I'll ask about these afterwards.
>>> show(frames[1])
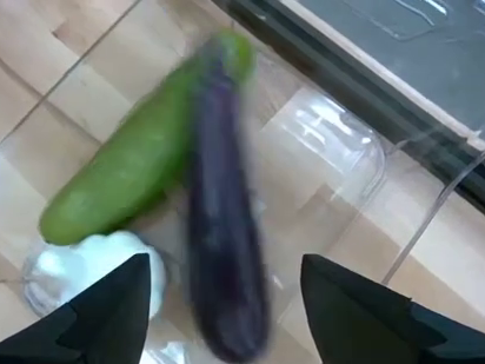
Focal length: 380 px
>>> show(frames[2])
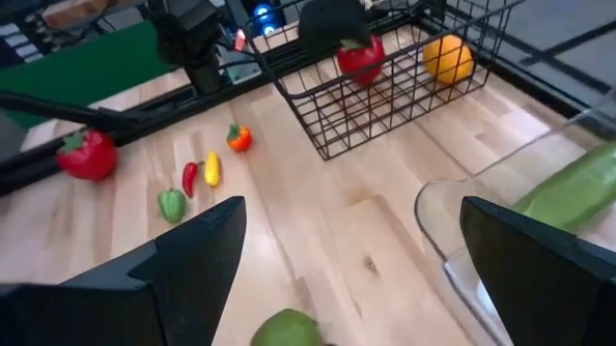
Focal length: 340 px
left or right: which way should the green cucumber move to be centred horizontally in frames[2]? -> left
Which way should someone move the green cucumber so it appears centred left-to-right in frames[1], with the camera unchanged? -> right
